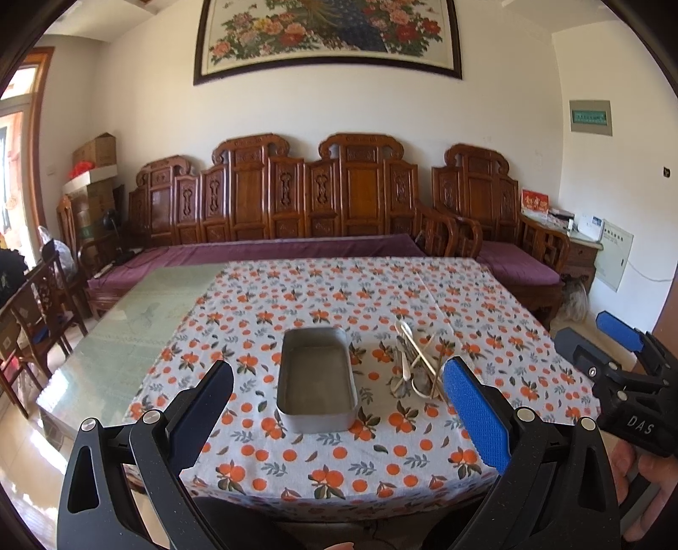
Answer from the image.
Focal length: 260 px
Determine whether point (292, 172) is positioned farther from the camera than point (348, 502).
yes
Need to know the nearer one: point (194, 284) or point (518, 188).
point (194, 284)
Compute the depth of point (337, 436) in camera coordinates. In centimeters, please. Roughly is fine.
36 cm
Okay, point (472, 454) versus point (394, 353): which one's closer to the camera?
point (472, 454)
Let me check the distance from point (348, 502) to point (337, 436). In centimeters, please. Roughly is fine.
11 cm
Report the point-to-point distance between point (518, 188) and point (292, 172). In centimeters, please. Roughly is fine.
159 cm
